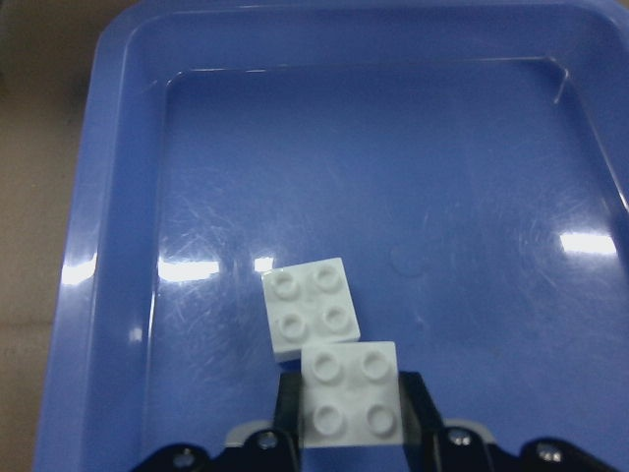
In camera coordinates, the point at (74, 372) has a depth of 15.1 centimetres.
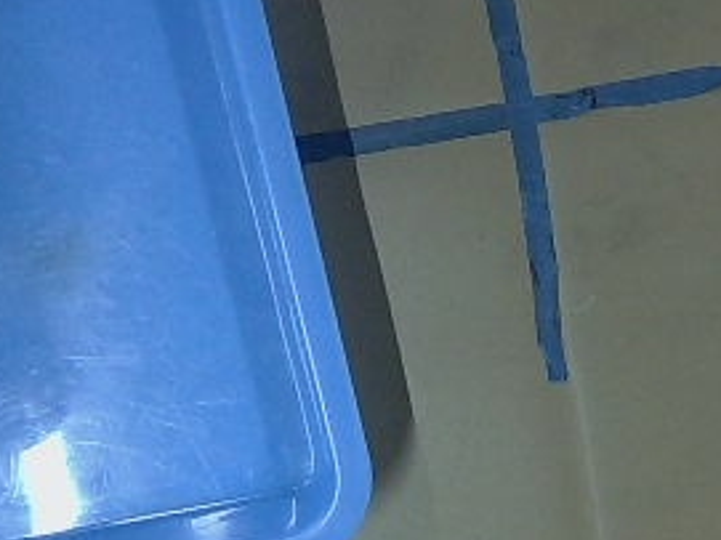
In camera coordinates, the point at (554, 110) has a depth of 45.5 centimetres.
